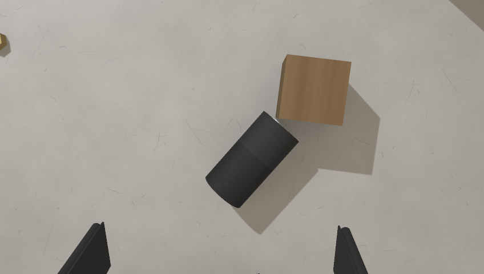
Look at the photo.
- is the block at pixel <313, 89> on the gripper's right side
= Yes
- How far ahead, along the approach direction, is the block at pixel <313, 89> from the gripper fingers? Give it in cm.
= 7.7
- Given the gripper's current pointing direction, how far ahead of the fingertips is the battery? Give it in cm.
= 7.2
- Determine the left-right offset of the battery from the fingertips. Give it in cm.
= right by 1.0
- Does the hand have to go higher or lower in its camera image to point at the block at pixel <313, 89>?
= up
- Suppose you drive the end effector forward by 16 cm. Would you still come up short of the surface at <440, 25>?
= No
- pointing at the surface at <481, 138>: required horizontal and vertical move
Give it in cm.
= right by 14.4 and up by 0.3
